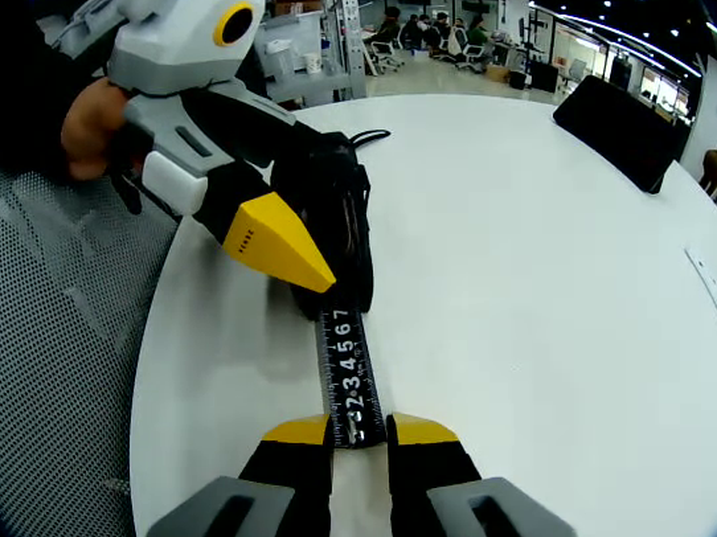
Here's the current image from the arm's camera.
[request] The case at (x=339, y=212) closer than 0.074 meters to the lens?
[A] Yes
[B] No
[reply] B
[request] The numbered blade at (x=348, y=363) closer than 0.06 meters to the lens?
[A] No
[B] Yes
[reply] A
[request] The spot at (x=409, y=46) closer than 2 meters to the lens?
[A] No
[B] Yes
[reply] A
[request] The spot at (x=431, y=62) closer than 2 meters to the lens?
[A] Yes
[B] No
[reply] B
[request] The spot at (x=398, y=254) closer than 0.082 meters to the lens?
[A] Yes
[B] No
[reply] B
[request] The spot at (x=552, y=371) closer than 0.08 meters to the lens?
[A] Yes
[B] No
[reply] B
